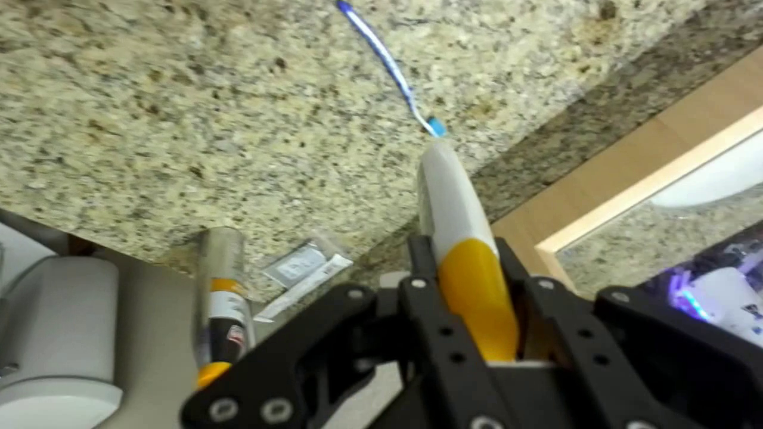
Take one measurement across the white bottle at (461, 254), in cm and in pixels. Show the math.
Actual size: about 2.2 cm
Edge pixels: (436, 264), (495, 242)
Apparent size = sqrt((495 - 436)^2 + (264 - 242)^2) = 63 px
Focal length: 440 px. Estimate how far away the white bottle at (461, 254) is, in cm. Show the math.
Distance from the camera = focal length * actual size / apparent size = 440 * 2.2 / 63 = 15.4 cm
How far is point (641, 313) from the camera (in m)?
0.112
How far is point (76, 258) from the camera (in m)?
1.156
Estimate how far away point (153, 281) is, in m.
1.213
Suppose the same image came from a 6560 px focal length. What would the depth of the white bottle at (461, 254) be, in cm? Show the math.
Distance from the camera = focal length * actual size / apparent size = 6560 * 2.2 / 63 = 229.1 cm
